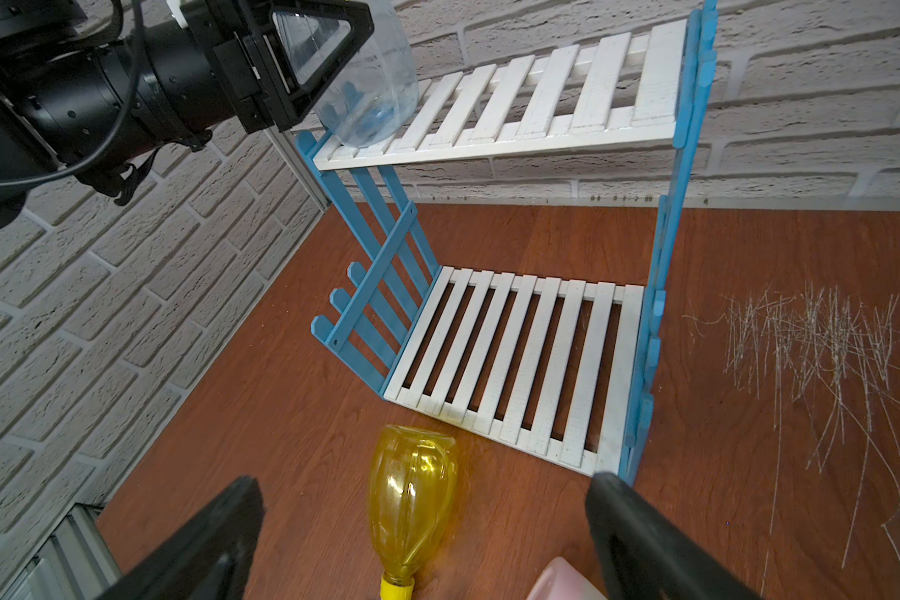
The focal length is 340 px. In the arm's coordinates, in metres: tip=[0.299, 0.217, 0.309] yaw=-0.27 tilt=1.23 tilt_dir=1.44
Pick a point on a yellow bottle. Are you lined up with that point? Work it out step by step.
Yellow bottle: pixel (415, 469)
Going straight down, the gripper lands at: (543, 583)
Gap right in the image ≈ -0.098 m
Gap up in the image ≈ 0.082 m
Image right, in the arm's axes = (cos(yaw), sin(yaw)) = (cos(-0.27), sin(-0.27)) = (0.964, -0.267)
Image up, in the arm's axes = (-sin(yaw), cos(yaw)) = (0.267, 0.964)
Move = gap right · image right + gap up · image up = -0.098 · (0.964, -0.267) + 0.082 · (0.267, 0.964) = (-0.073, 0.105) m
Target = tip + move = (0.299, 0.217) + (-0.073, 0.105) = (0.226, 0.322) m
Distance to move = √((-0.073)² + 0.105²) = 0.128 m
Lined up (within 0.02 m)? 0.128 ≥ 0.02, so no
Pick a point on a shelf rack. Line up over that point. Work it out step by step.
Shelf rack: pixel (669, 56)
Going straight down, the gripper lands at: (543, 583)
Gap right in the image ≈ 0.146 m
Gap up in the image ≈ 0.206 m
Image right, in the arm's axes = (cos(yaw), sin(yaw)) = (cos(-0.27), sin(-0.27)) = (0.964, -0.267)
Image up, in the arm's axes = (-sin(yaw), cos(yaw)) = (0.267, 0.964)
Move = gap right · image right + gap up · image up = 0.146 · (0.964, -0.267) + 0.206 · (0.267, 0.964) = (0.196, 0.160) m
Target = tip + move = (0.299, 0.217) + (0.196, 0.160) = (0.495, 0.377) m
Distance to move = √(0.196² + 0.160²) = 0.253 m
Lined up already (within 0.02 m)? 0.253 ≥ 0.02, so no
